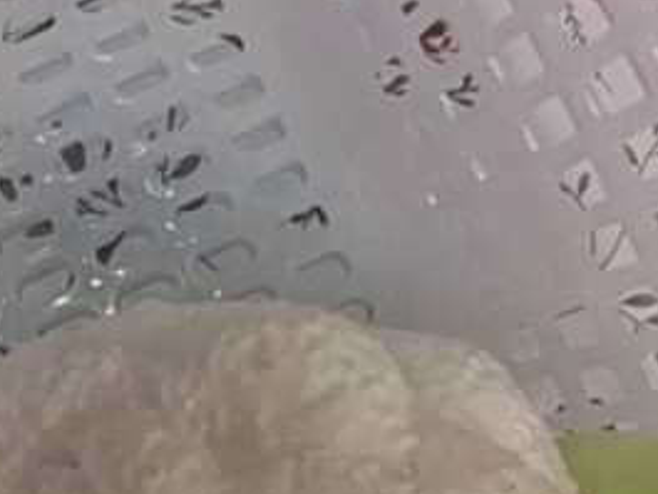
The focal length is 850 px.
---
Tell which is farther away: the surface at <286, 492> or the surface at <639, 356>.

surface at <639, 356>

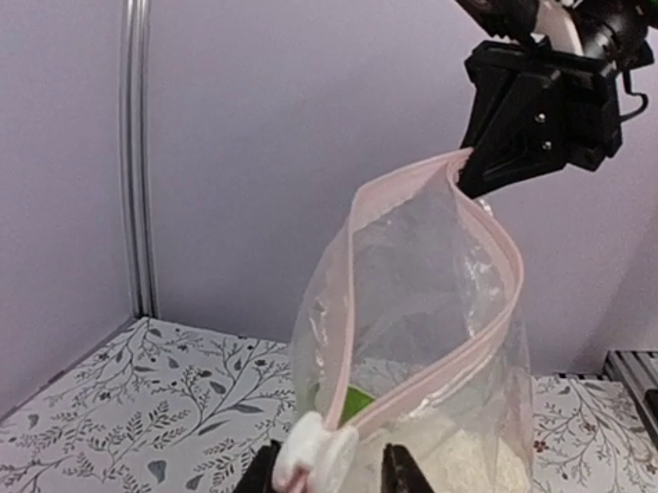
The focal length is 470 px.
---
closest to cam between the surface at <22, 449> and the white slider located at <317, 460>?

white slider located at <317, 460>

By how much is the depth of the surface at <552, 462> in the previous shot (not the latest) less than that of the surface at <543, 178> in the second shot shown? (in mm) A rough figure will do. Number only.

473

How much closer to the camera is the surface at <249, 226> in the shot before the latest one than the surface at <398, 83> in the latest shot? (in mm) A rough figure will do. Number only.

410

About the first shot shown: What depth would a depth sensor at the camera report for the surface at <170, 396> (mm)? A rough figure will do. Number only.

82

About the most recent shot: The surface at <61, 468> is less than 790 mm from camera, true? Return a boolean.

true

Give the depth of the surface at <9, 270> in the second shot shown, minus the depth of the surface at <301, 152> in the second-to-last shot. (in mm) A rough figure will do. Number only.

283

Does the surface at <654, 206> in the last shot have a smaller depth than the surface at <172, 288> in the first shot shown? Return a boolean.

false

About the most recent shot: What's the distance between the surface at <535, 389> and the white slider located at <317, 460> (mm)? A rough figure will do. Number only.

540

